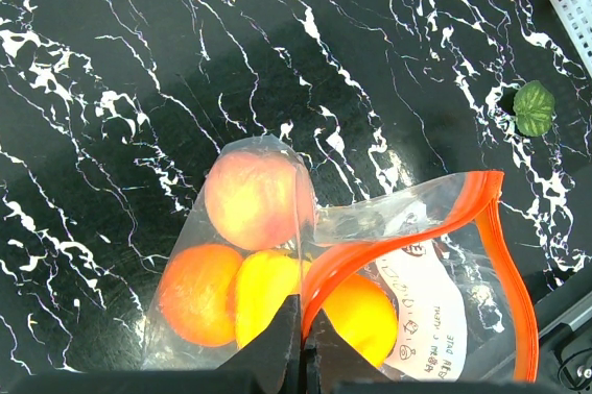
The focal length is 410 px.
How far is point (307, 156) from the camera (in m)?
0.377
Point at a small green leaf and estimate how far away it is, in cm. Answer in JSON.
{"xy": [533, 101], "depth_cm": 40.4}
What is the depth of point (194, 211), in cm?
35.4
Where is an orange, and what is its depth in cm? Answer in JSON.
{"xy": [196, 280], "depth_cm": 31.0}
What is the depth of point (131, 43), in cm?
34.5
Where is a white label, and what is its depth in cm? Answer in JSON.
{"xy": [430, 346], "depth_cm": 25.0}
